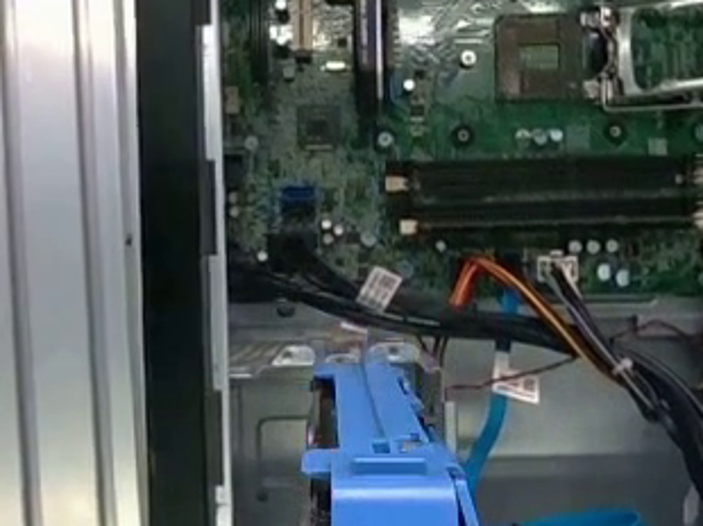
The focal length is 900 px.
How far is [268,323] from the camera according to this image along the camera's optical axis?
0.439 metres

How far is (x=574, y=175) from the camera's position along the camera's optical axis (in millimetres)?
440

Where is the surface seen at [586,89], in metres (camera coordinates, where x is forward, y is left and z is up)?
(0.445, -0.114, 0.085)

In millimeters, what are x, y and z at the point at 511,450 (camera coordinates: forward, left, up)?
(457, -81, -95)

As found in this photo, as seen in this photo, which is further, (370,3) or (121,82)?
(121,82)

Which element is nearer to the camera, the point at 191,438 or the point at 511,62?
the point at 191,438

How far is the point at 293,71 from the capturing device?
442mm

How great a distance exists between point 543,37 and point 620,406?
18.9cm

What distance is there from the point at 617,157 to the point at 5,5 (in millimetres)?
323

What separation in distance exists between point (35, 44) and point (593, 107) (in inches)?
11.32

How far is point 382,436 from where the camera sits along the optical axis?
0.536 ft

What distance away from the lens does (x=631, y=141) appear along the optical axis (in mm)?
446

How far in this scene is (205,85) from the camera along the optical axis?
0.297m

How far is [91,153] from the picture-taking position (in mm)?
467

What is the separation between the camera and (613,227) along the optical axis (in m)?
0.440

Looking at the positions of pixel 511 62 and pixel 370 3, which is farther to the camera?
pixel 511 62

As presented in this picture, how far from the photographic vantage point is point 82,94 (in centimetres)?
46.8

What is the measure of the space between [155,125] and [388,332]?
14.8cm

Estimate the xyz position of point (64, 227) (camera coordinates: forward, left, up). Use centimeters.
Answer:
(46.7, 15.0, 1.8)

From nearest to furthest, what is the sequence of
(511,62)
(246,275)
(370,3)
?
(370,3) < (246,275) < (511,62)

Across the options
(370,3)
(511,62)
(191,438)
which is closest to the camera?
(191,438)

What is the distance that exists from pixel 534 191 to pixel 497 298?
2.35 inches

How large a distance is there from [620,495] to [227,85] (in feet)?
0.937
